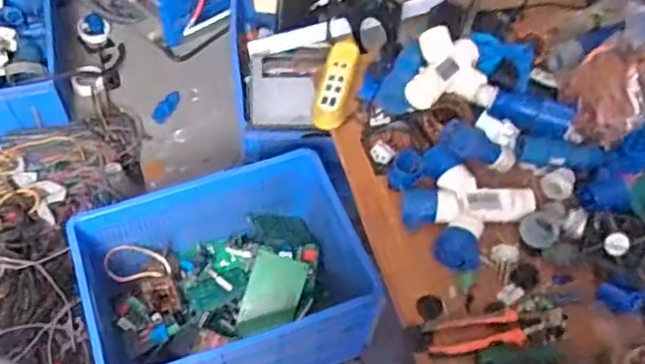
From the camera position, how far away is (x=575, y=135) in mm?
1058

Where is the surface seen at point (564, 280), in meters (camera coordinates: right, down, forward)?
(0.352, 0.150, 0.928)

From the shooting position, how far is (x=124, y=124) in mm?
1966

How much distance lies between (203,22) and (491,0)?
2.958 feet

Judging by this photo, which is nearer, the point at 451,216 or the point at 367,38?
the point at 451,216

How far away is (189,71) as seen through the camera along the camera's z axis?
2.156 m

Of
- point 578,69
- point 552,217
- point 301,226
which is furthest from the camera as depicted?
point 301,226

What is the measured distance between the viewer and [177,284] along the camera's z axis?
1.489 m

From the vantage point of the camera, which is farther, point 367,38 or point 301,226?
point 301,226

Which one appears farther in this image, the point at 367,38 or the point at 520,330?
the point at 367,38

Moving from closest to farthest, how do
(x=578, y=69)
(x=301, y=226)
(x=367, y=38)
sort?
(x=578, y=69), (x=367, y=38), (x=301, y=226)

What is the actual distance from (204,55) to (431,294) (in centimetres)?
146.7

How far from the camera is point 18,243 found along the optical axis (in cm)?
160.4

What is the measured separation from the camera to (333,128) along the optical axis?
105.8 cm

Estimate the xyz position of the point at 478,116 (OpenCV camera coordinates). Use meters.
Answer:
(0.240, -0.098, 1.019)

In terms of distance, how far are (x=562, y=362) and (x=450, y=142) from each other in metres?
0.378

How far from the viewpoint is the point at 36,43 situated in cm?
184.9

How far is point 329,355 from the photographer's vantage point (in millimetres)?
1471

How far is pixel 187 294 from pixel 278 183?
37.2 centimetres

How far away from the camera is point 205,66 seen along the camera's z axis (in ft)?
6.997

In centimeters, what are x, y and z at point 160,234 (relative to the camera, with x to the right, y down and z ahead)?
(-42.7, 13.9, 153.8)

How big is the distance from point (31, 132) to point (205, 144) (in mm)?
549

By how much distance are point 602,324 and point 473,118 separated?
365mm
